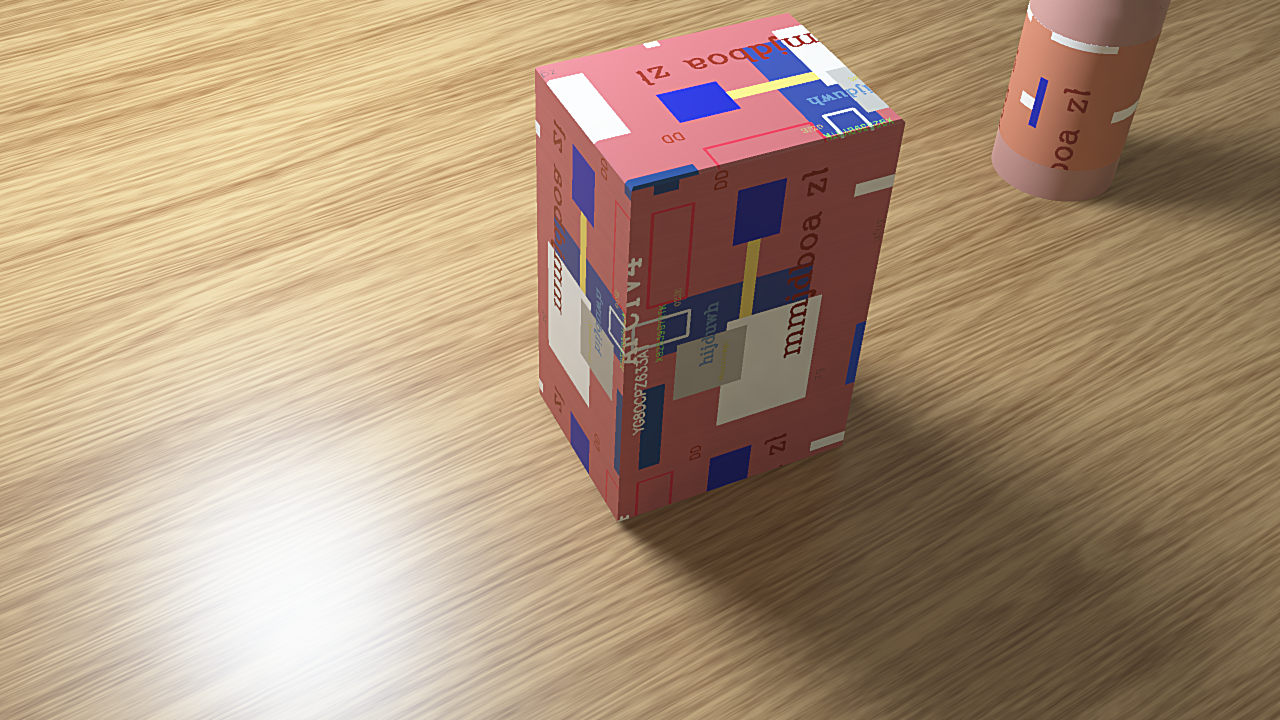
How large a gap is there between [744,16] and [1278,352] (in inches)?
11.31

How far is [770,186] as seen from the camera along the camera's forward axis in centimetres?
37.0

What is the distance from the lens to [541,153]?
0.404 m

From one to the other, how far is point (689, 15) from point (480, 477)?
0.994 ft

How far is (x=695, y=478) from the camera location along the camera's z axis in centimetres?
43.7

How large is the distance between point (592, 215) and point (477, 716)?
0.455ft

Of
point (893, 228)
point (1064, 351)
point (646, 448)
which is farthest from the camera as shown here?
point (893, 228)

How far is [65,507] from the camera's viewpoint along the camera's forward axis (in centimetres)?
43.1

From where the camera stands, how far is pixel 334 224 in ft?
1.764

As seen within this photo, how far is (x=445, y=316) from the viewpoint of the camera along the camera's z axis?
0.502 m

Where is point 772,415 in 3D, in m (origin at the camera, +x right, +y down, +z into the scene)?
(0.041, 0.017, 0.434)

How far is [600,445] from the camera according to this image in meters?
0.428

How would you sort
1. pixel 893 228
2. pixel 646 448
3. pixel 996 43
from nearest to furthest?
pixel 646 448
pixel 893 228
pixel 996 43

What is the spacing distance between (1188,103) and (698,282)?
13.55 inches

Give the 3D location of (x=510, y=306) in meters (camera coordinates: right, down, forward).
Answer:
(-0.046, -0.019, 0.507)

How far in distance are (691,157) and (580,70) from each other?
4.9 cm

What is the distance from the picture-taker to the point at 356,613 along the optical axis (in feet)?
1.333

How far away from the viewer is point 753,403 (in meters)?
0.426

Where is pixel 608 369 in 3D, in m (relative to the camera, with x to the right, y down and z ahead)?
(-0.009, 0.003, 0.402)

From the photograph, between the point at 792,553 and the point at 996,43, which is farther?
the point at 996,43

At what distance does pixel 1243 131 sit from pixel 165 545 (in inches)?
18.43

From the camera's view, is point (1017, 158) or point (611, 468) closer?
point (611, 468)

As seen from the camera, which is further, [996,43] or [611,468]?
[996,43]
